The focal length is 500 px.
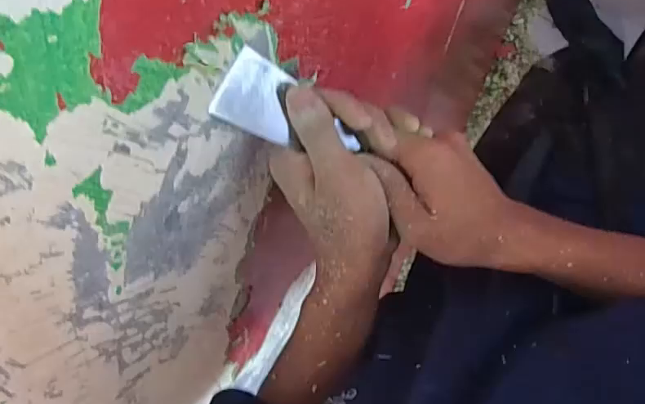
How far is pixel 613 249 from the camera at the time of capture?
0.302 metres

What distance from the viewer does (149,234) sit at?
266 mm

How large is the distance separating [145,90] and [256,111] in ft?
0.265

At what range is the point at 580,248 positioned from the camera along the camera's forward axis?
11.89 inches

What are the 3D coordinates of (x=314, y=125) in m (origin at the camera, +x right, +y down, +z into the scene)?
(-0.005, -0.042, 0.277)

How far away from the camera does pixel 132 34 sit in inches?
7.14

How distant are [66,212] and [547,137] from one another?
463 millimetres

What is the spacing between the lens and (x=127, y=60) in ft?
0.615

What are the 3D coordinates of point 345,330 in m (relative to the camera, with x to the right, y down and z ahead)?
(0.015, 0.088, 0.338)

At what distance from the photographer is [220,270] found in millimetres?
375

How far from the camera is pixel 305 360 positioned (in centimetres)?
36.1

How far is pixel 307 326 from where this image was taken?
34.0 centimetres

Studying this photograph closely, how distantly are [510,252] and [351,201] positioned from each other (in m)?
0.108

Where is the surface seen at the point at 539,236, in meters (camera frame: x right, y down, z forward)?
(0.139, 0.021, 0.303)

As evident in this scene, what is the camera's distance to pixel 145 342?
1.018ft
